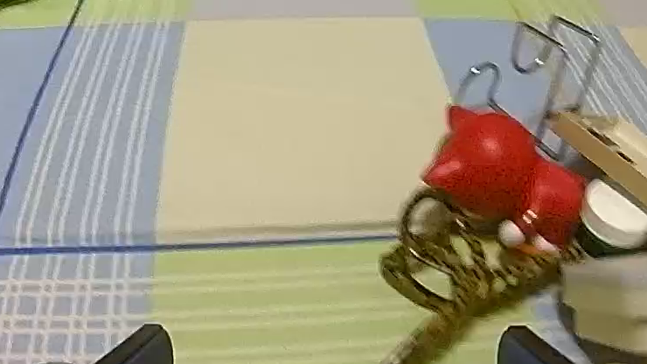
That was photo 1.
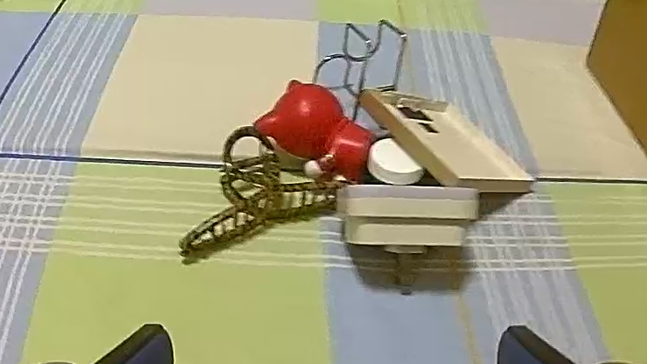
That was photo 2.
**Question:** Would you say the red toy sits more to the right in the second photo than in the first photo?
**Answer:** no

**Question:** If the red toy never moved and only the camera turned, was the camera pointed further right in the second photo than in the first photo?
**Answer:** yes

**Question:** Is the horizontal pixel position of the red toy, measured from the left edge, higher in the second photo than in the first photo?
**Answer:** no

